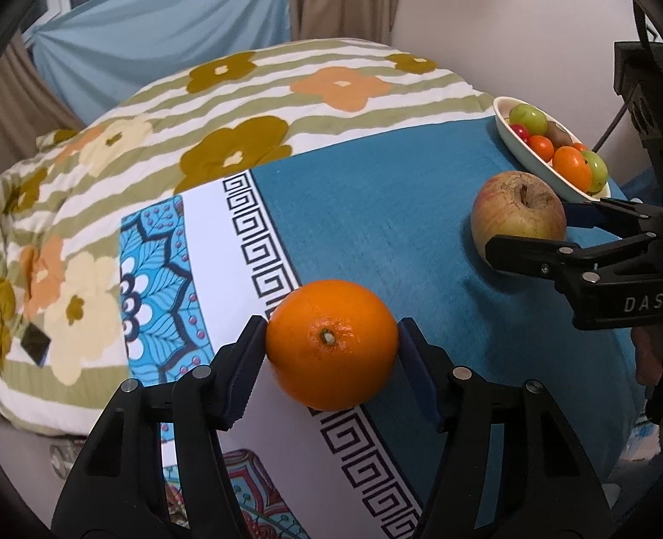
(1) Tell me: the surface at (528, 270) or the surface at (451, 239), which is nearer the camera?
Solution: the surface at (528, 270)
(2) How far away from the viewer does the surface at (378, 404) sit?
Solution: 12.9 centimetres
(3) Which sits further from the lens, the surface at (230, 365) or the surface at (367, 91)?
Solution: the surface at (367, 91)
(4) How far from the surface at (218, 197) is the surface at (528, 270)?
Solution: 21.5 centimetres
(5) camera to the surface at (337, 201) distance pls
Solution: 19.2 centimetres
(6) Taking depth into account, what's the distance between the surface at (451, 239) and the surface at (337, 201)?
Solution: 9.0 centimetres
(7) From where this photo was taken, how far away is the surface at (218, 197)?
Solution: 19.2 centimetres
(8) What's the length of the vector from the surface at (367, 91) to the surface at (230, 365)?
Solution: 76.5 centimetres
